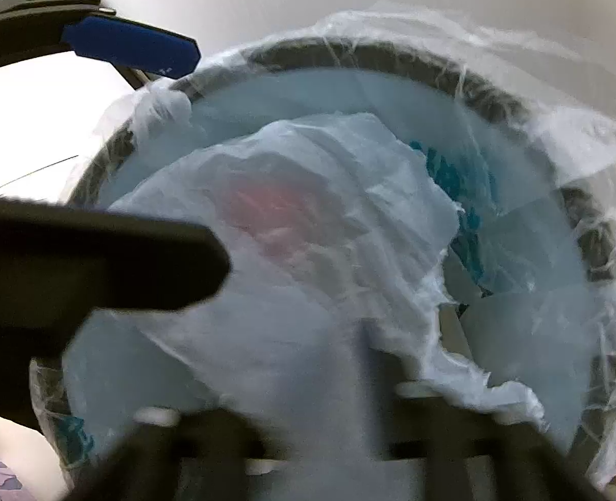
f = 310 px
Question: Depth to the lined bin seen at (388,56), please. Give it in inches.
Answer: Maybe 3.4 in.

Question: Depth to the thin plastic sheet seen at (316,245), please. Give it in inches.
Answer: Maybe 3.6 in.

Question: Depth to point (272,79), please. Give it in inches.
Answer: Maybe 4.2 in.

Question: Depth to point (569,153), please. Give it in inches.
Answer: Maybe 2.4 in.

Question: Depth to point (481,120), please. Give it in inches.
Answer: Maybe 3.3 in.

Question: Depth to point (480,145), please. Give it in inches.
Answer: Maybe 3.5 in.

